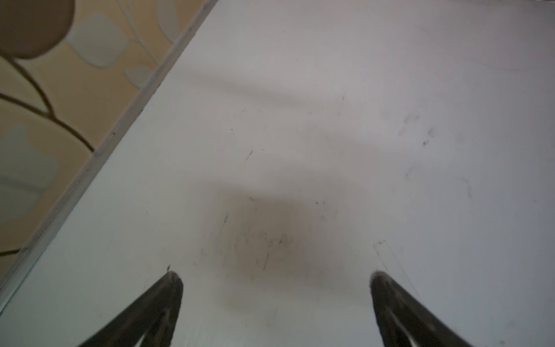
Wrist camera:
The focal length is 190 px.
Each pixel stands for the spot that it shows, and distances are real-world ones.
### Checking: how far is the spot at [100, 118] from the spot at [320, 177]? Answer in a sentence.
From the spot at [100, 118] to the spot at [320, 177] it is 29.1 cm.

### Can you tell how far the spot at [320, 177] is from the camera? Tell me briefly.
The scene depth at the spot at [320, 177] is 18.8 cm.

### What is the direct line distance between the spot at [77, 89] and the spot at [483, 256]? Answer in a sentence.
Measured point to point, the spot at [77, 89] and the spot at [483, 256] are 43.5 cm apart.

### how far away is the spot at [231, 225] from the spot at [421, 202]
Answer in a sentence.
A straight line from the spot at [421, 202] to the spot at [231, 225] would be 17.3 cm long.

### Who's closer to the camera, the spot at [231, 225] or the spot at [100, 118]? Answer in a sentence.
Checking the spot at [231, 225] against the spot at [100, 118], the one with less depth is the spot at [231, 225].

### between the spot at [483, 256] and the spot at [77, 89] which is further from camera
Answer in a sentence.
Comparing how far the spot at [483, 256] and the spot at [77, 89] are from the camera, the farther is the spot at [77, 89].

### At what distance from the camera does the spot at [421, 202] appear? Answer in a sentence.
The spot at [421, 202] appears at a camera distance of 17.5 cm.

